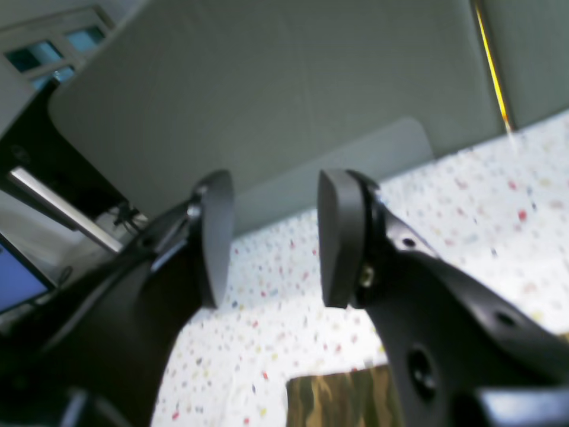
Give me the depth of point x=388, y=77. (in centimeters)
51.1
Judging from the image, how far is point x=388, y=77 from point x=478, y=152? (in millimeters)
194
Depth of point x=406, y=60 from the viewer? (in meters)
0.493
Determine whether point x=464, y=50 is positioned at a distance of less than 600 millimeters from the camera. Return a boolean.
True
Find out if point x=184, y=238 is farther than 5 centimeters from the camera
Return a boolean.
True
